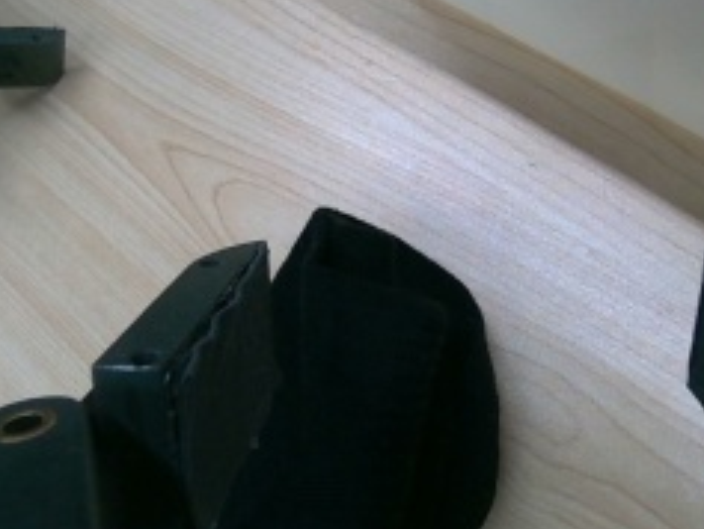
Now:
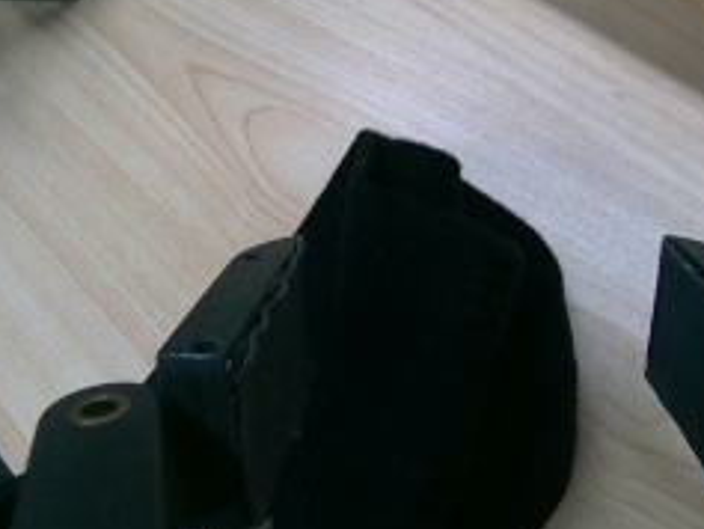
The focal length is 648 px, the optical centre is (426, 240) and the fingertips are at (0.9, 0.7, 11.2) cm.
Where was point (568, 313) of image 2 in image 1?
[491, 354]
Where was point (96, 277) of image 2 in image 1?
[82, 336]
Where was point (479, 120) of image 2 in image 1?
[416, 188]
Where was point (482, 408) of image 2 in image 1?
[420, 437]
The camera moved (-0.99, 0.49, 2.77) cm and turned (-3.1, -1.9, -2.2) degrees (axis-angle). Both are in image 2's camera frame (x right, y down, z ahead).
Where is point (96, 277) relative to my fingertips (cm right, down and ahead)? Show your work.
In image 1: (82, 336)
Lens distortion: small
With the camera's turn undone = (82, 336) rotated by (3.1, 1.9, 2.2) degrees = (108, 287)
Disparity in x = 108 - 96 = 12 px
Pixels from centre = 108 - 426 = -318 px
Depth = (focal length · move right - pixels from centre · move ahead) / disparity = (648 · (-0.99) - (-318) · 2.77) / 12 = (-641.52 - (-880.86)) / 12 = 239.34 / 12 = 19.9 cm
Right of the camera = (x - centre x) · depth / focal length = (96 - 426) · 19.9 / 648 = -10.1 cm
Down from the camera = (y - centre y) · depth / focal length = (277 - 240) · 19.9 / 648 = 1.1 cm
Offset = (right, down, depth) - fingertips = (-10.1, 1.1, 19.9) - (0.9, 0.7, 11.2) = (-11.0, 0.4, 8.7) cm
Would closing now pinch that exact spot? no
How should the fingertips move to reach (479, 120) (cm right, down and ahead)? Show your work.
In image 1: (416, 188)
Lens distortion: small
With the camera's turn undone = (416, 188) rotated by (3.1, 1.9, 2.2) degrees = (440, 153)
Disparity in x = 440 - 479 = -39 px
Pixels from centre = 440 - 426 = 14 px
Depth = (focal length · move right - pixels from centre · move ahead) / disparity = (648 · (-0.99) - 14 · 2.77) / (-39) = (-641.52 - 38.78) / (-39) = -680.3 / (-39) = 17.4 cm
Right of the camera = (x - centre x) · depth / focal length = (479 - 426) · 17.4 / 648 = 1.4 cm
Down from the camera = (y - centre y) · depth / focal length = (120 - 240) · 17.4 / 648 = -3.2 cm
Offset = (right, down, depth) - fingertips = (1.4, -3.2, 17.4) - (0.9, 0.7, 11.2) = (0.5, -3.9, 6.2) cm
Would closing now pinch that exact spot? no
